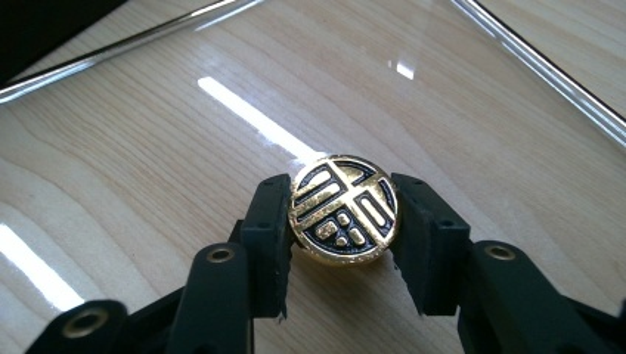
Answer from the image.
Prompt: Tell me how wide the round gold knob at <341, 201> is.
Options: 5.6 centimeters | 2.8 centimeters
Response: 2.8 centimeters

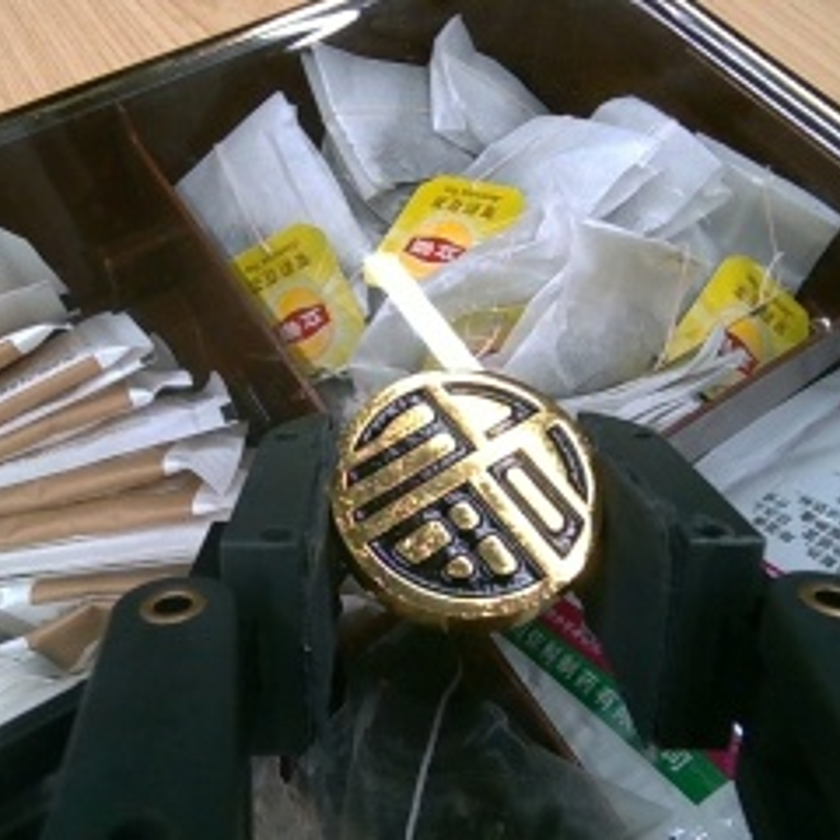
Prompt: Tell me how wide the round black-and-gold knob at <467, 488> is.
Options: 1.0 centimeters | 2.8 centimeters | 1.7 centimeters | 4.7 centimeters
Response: 2.8 centimeters

